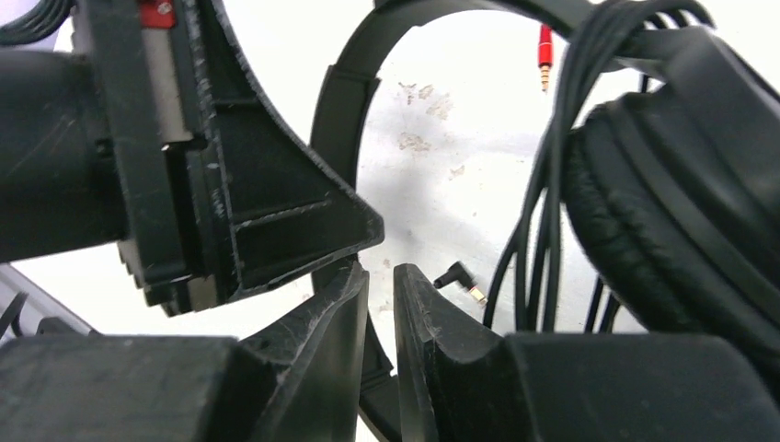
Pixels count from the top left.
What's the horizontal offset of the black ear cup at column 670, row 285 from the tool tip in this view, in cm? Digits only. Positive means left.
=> -5.5
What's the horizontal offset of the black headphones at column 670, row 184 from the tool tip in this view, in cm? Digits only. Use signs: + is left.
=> -5.4
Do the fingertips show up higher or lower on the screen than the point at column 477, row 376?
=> higher
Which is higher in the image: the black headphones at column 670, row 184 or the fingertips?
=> the black headphones at column 670, row 184
